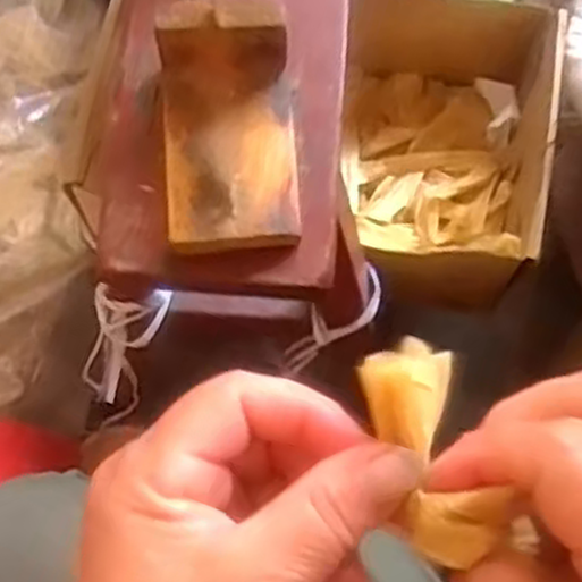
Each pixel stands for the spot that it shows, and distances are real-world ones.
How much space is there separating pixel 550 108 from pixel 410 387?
1.549ft

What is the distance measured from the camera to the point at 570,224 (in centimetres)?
87.6

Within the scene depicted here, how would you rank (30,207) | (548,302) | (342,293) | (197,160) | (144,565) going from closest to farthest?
(144,565) < (197,160) < (342,293) < (30,207) < (548,302)

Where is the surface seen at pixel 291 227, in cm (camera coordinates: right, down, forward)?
(0.0, -3.0, 42.8)

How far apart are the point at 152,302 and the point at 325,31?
232 mm

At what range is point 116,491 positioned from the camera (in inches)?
9.05

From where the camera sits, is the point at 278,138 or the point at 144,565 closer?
the point at 144,565

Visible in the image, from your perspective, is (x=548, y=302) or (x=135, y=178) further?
(x=548, y=302)

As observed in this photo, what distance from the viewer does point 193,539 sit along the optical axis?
224 mm

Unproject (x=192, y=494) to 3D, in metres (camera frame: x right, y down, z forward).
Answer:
(-0.026, 0.053, 0.234)

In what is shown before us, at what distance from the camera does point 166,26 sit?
1.374 feet

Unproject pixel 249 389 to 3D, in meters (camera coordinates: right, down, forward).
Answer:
(-0.011, 0.026, 0.241)

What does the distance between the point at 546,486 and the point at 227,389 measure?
8.4 cm

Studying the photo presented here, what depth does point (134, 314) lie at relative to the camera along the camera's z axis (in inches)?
24.87

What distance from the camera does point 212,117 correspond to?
44.4 cm

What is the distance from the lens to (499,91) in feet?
2.50

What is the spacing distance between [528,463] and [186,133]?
0.922 ft

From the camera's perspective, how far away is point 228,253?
1.407 ft

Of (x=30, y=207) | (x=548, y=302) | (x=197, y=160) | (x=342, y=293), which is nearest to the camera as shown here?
(x=197, y=160)

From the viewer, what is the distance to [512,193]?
2.257 feet

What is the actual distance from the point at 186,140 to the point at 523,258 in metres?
0.28

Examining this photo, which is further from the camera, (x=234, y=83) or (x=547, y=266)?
(x=547, y=266)

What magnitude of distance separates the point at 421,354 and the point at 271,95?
0.810 ft
